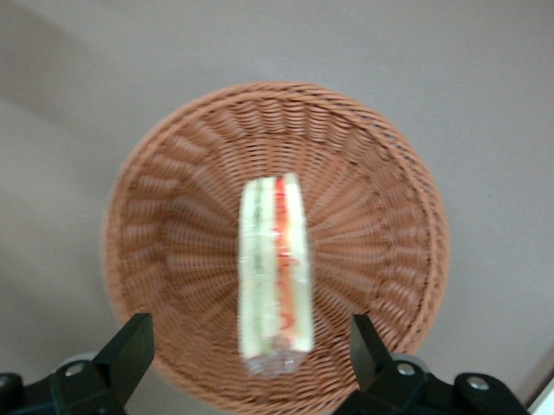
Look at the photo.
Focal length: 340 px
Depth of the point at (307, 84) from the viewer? 0.264 m from the camera.
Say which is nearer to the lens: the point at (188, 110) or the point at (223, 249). The point at (188, 110) is nearer the lens.
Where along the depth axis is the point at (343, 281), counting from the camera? Looks like 0.327 m.
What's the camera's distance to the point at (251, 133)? About 0.311 m.
